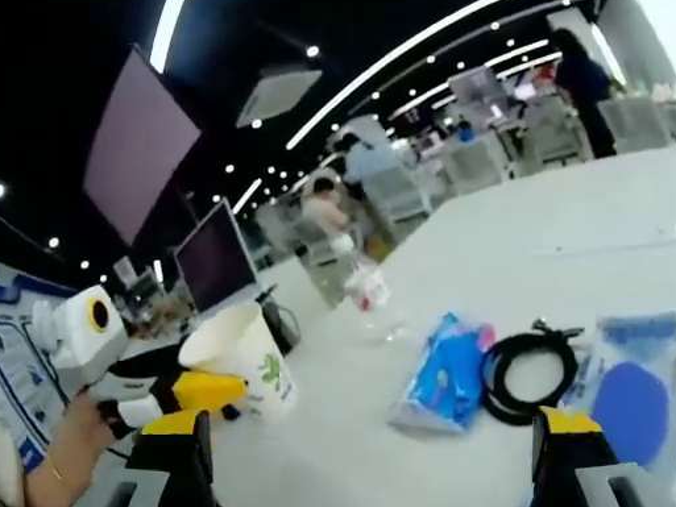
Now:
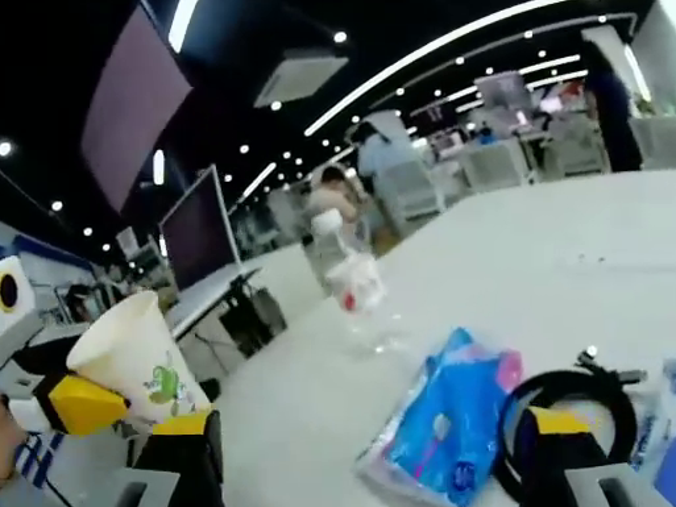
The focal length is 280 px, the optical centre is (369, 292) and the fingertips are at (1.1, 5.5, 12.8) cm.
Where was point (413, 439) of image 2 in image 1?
[426, 386]
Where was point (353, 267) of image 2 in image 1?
[365, 277]
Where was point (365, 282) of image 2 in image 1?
[374, 287]
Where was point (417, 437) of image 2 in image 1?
[428, 386]
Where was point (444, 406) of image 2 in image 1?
[444, 364]
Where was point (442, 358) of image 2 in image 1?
[437, 336]
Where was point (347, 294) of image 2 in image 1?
[363, 298]
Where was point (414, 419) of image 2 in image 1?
[424, 376]
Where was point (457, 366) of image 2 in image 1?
[450, 339]
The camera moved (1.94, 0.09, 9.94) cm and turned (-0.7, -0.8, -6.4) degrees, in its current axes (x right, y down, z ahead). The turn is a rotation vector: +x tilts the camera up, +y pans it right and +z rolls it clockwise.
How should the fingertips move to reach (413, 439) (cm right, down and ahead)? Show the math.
In image 1: (426, 386)
Lens distortion: too large to triangulate
Depth ~ 15.5 cm
Right of the camera ~ 2.8 cm
Down from the camera ~ 9.2 cm
Offset = (right, down, depth) - fingertips = (2.8, 9.2, 15.5) - (1.1, 5.5, 12.8) = (1.7, 3.7, 2.7) cm
Between the fingers? no
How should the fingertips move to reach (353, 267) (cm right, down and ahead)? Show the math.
In image 1: (365, 277)
Lens distortion: small
Without the rotation = (365, 277) rotated by (0.7, 0.8, 6.4) degrees = (371, 273)
Parallax in x = 371 - 353 = 18 px
Pixels from centre = 371 - 369 = 2 px
Depth = (focal length * move right - pixels from centre * move ahead) / parallax = (280 * 1.94 - 2 * 9.94) / 18 = (543.2 - 19.88) / 18 = 523.32 / 18 = 29.1 cm
Right of the camera = (x - centre x) * depth / focal length = (353 - 369) * 29.1 / 280 = -1.7 cm
Down from the camera = (y - centre y) * depth / focal length = (267 - 292) * 29.1 / 280 = -2.6 cm
Offset = (right, down, depth) - fingertips = (-1.7, -2.6, 29.1) - (1.1, 5.5, 12.8) = (-2.8, -8.1, 16.3) cm
Between the fingers? no
